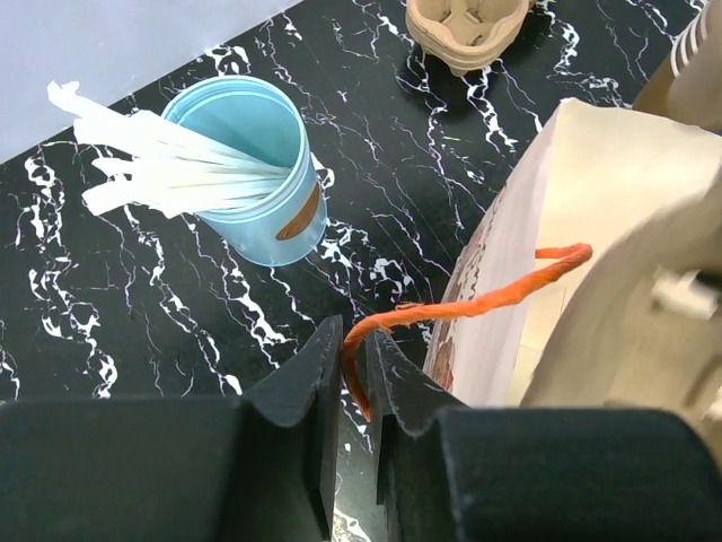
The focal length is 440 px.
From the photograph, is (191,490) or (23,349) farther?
(23,349)

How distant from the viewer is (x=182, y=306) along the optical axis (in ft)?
1.431

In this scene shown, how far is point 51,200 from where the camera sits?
1.516 ft

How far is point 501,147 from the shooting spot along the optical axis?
1.522 feet

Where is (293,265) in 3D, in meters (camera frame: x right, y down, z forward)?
(-0.069, -0.009, 0.443)

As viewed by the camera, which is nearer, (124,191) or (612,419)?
(612,419)

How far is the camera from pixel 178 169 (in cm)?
26.0

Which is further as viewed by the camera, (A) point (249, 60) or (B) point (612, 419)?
(A) point (249, 60)

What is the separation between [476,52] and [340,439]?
0.386 meters

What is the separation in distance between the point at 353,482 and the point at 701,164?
35.6cm

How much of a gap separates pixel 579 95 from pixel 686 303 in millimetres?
432

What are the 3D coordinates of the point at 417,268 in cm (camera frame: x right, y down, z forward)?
(5.5, -0.7, 44.0)

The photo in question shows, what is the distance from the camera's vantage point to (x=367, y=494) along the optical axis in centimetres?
39.8

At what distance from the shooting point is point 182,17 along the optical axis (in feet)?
1.449

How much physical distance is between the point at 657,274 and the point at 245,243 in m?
0.303

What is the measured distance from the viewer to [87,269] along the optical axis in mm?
446

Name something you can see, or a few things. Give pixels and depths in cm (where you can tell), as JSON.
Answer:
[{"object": "light-blue cup", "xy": [272, 220], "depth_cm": 32.4}, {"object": "orange handle", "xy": [474, 303]}]

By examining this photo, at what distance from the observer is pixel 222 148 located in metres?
0.324
